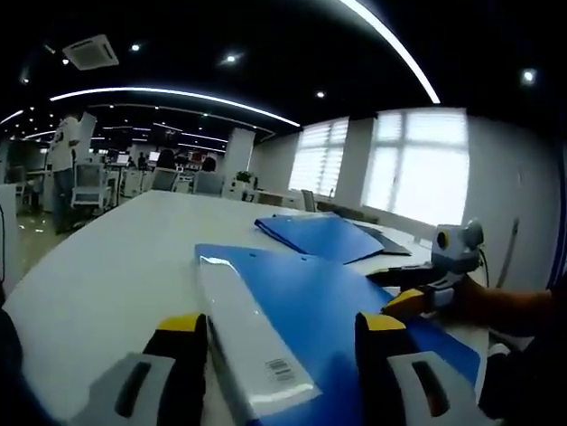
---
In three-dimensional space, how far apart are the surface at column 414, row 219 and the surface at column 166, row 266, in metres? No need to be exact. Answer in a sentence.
The surface at column 414, row 219 and the surface at column 166, row 266 are 2.8 meters apart.
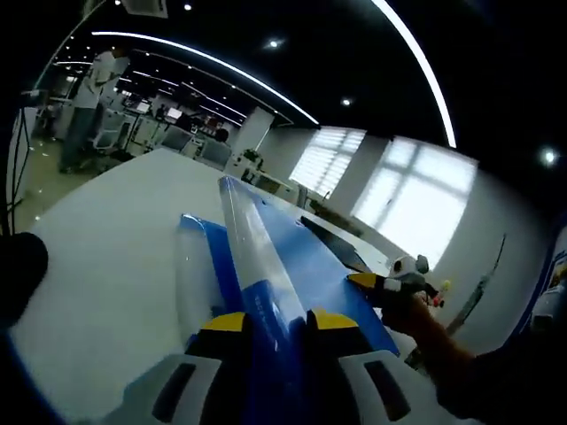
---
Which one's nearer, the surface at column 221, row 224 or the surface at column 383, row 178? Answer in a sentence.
From the camera's viewpoint, the closer of the surface at column 221, row 224 and the surface at column 383, row 178 is the surface at column 221, row 224.
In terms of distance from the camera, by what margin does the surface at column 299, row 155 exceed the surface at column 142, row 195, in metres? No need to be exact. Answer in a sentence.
The surface at column 299, row 155 is farther from the camera than the surface at column 142, row 195 by 4.8 meters.
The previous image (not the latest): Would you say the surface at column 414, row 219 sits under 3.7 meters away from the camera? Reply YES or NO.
YES.
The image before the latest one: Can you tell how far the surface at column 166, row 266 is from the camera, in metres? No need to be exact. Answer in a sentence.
The depth at the surface at column 166, row 266 is 0.2 meters.
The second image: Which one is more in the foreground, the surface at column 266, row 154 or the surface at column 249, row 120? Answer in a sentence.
In the comparison between the surface at column 266, row 154 and the surface at column 249, row 120, the closer to the camera is the surface at column 249, row 120.
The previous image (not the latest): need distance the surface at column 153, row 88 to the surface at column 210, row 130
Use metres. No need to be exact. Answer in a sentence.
As the crow flies, the surface at column 153, row 88 to the surface at column 210, row 130 is 2.7 meters.
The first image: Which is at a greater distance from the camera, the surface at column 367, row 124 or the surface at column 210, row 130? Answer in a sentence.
Out of the surface at column 367, row 124 and the surface at column 210, row 130, the one further from the camera is the surface at column 210, row 130.
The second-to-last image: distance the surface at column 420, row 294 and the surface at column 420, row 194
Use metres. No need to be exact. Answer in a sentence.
Taking depth into account, the surface at column 420, row 294 and the surface at column 420, row 194 are 2.6 meters apart.
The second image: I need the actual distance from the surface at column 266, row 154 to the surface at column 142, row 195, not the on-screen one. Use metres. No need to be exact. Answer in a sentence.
The distance from the surface at column 266, row 154 to the surface at column 142, row 195 is 6.6 meters.
